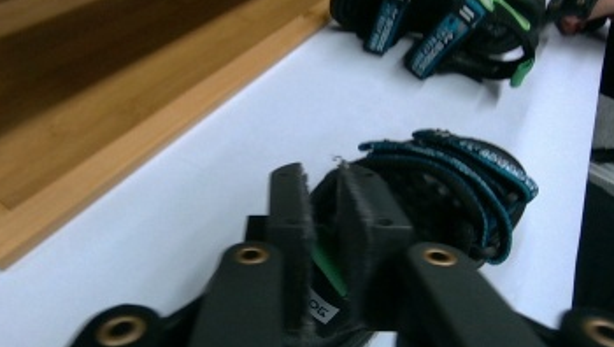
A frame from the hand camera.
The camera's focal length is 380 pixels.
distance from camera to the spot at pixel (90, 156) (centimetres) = 22.2
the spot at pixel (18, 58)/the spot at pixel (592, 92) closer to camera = spot at pixel (18, 58)
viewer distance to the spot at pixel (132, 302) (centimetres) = 18.0
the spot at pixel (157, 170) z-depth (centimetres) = 22.8
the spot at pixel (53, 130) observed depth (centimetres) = 22.9
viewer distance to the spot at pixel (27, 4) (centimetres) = 30.0
